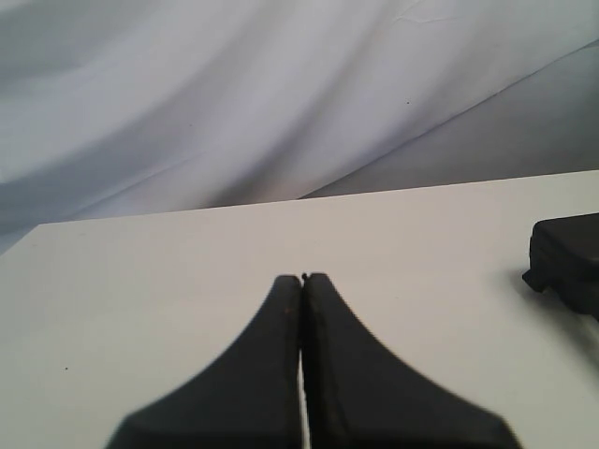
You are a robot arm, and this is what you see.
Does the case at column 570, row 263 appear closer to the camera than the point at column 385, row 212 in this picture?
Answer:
Yes.
